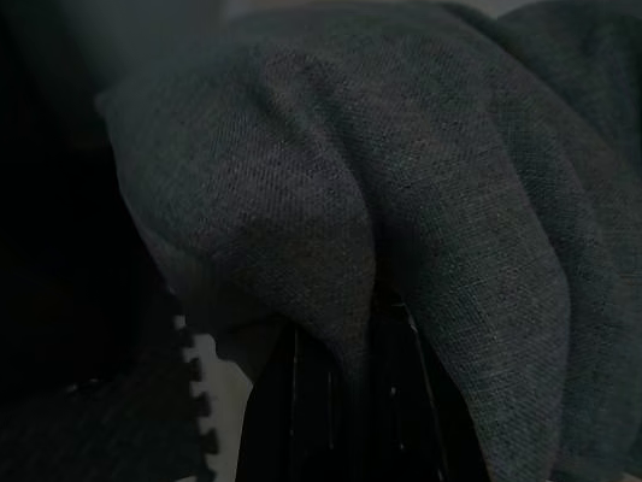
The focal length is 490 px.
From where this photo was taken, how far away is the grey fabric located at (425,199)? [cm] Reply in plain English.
The picture puts the grey fabric located at (425,199) at a depth of 9.2 centimeters.
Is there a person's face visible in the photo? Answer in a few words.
No, no face is visible.
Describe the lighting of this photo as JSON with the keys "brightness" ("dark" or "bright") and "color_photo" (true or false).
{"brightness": "dark", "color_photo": true}
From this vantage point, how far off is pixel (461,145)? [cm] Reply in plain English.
Seen from the camera, pixel (461,145) lies at a depth of 9.8 centimeters.
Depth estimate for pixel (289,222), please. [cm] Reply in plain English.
The z-distance from the camera to pixel (289,222) is 8.2 centimeters.
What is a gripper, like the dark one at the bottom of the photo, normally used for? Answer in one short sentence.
It is used to grasp and hold objects.
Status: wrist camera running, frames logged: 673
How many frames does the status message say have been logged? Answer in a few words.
673 frames
